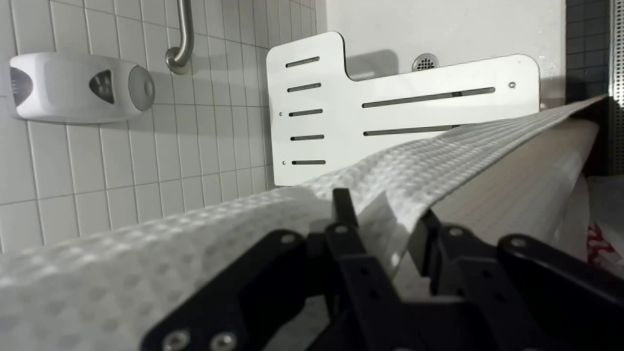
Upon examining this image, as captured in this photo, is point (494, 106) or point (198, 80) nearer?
point (494, 106)

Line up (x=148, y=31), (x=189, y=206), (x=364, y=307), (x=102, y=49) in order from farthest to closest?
(x=189, y=206) > (x=148, y=31) > (x=102, y=49) > (x=364, y=307)

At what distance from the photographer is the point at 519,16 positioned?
1313 millimetres

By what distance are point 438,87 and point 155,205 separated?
0.883m

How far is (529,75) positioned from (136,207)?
1.085 m

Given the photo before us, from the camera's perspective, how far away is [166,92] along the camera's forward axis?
107.4cm

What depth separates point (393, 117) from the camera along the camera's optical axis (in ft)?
3.603

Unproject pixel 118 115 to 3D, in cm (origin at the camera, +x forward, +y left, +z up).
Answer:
(86.3, 46.8, 14.6)

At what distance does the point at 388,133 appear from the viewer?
1121mm

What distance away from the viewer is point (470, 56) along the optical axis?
142.4 centimetres

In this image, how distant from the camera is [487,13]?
1373 millimetres

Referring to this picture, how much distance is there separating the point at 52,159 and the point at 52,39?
11.12 inches

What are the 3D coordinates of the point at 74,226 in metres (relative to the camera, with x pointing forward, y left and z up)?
(0.881, 0.586, -0.125)

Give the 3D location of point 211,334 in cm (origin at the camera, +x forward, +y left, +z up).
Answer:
(8.1, 2.3, -3.6)

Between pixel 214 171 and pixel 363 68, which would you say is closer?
pixel 214 171

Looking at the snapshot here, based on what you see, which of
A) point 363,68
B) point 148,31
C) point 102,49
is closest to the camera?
point 102,49

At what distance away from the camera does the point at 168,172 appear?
1.085 metres

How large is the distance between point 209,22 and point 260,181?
589 mm

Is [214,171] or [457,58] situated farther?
[457,58]

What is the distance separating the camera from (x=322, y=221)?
163mm

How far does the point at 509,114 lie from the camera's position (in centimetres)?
91.4

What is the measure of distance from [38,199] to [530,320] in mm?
1007

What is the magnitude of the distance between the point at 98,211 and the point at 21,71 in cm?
36.0
